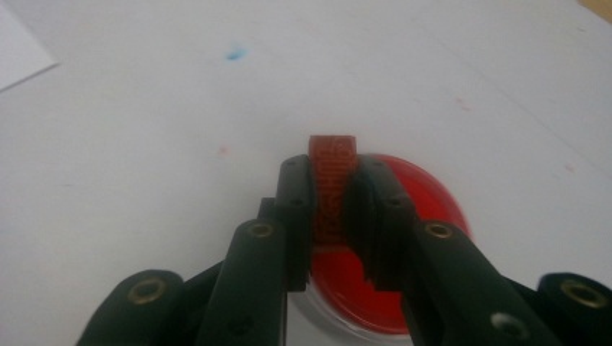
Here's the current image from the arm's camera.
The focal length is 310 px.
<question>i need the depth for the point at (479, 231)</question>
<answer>I'd estimate 16.0 cm.</answer>
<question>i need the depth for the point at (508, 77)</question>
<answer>I'd estimate 21.0 cm.</answer>
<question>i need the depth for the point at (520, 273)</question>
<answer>I'd estimate 15.5 cm.</answer>
